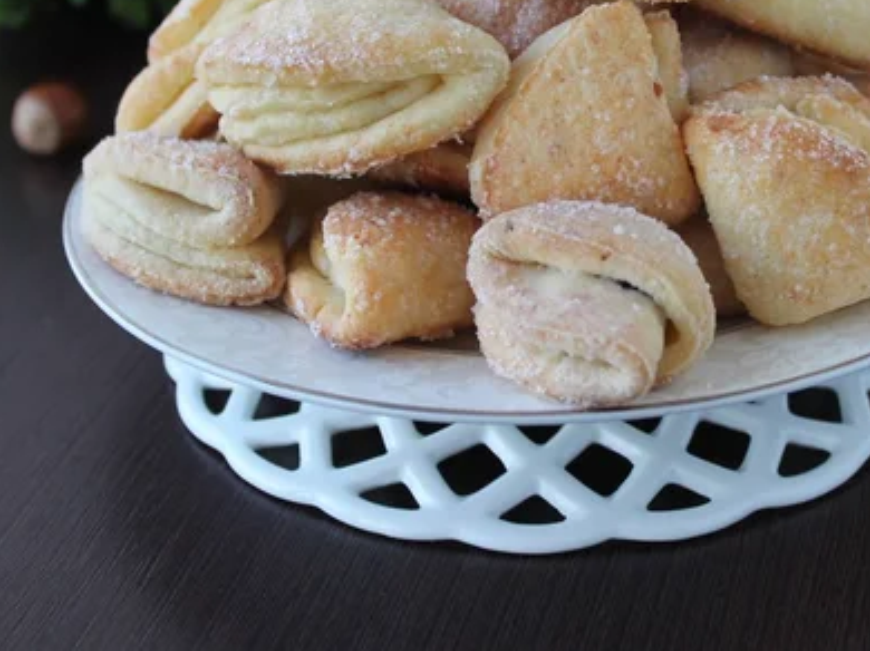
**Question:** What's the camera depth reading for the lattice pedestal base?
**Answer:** The lattice pedestal base sits about 570 millimetres away.

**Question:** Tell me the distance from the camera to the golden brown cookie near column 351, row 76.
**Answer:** I'd estimate 559 millimetres.

